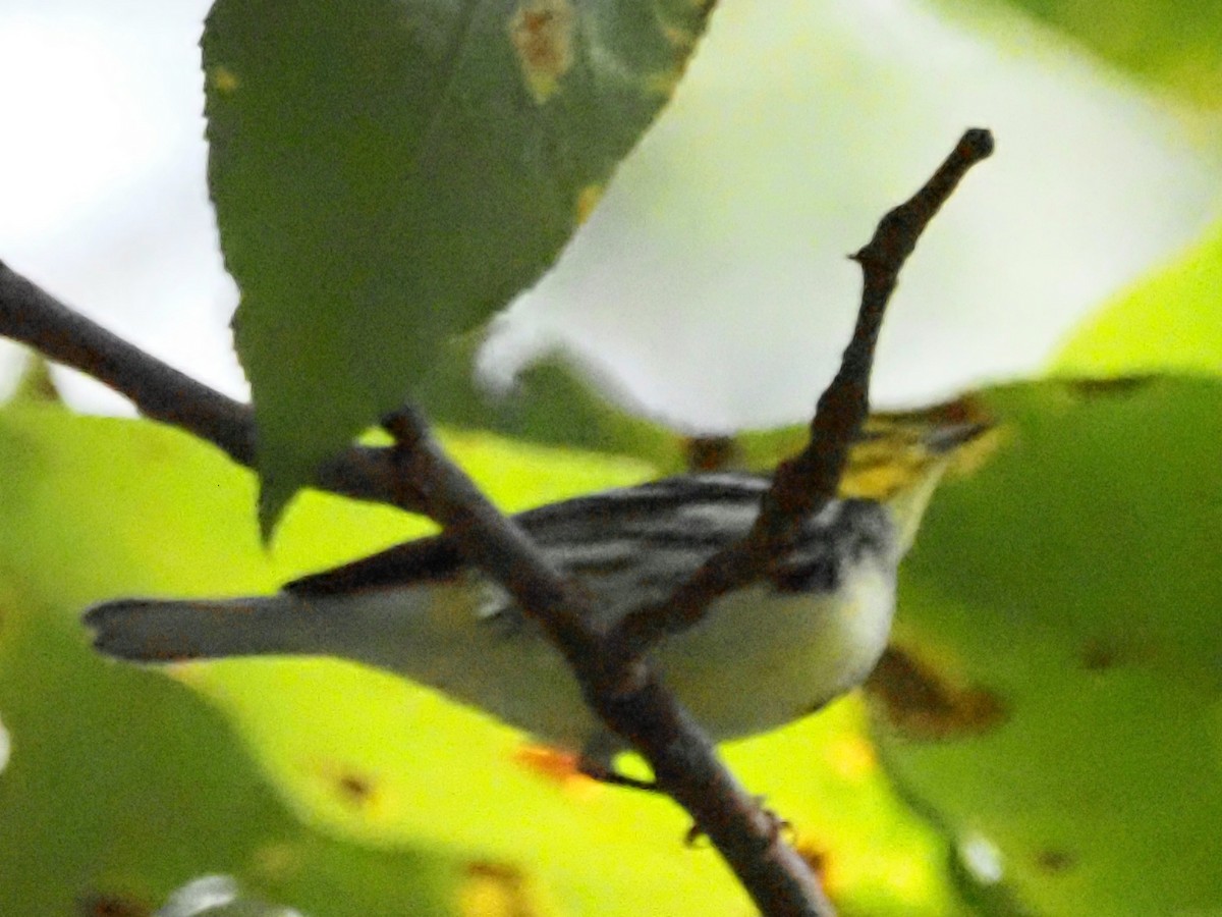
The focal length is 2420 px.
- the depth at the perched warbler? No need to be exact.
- About 307 mm from the camera.
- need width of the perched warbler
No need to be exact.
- roughly 33 mm
